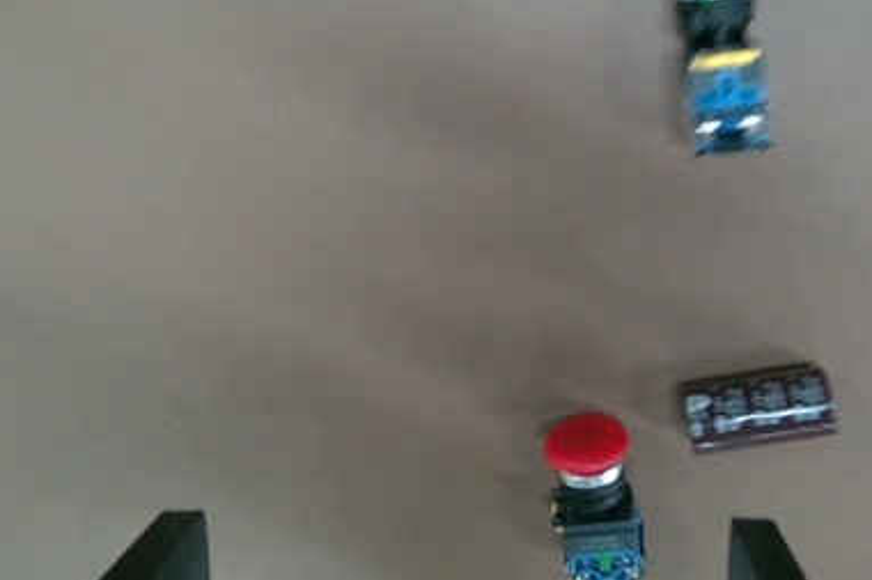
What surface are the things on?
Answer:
A plain grey-brown surface
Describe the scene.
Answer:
A few electrical components lie on a plain grey-brown surface. A push-button switch with a red mushroom-shaped cap is near the bottom, a dark cylinder with pale printing is to its right, and a blue and black part with a yellow strip is cut off by the top edge. Two dark gripper fingertips show at the bottom edge.
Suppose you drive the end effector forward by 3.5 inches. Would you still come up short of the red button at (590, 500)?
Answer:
yes
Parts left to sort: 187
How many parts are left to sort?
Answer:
187 parts
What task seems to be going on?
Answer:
Probably picking up electrical components
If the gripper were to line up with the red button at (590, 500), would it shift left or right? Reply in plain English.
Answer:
In this image, the red button at (590, 500) sits on the gripper's right.
